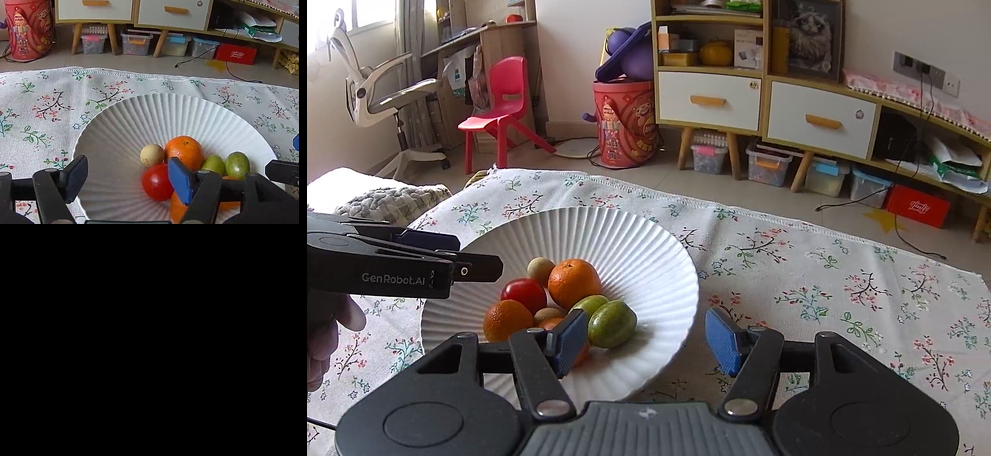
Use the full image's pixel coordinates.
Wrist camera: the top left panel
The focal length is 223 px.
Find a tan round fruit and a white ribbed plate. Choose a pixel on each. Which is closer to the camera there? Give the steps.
Tan round fruit: pixel (152, 155), depth ~ 20.9 cm
White ribbed plate: pixel (164, 114), depth ~ 26.3 cm
Depths: 20.9 < 26.3
Closer: tan round fruit
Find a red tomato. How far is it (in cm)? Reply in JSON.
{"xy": [155, 181], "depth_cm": 18.4}
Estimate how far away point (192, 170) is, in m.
0.205
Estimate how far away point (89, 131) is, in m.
0.215
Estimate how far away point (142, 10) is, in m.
1.001
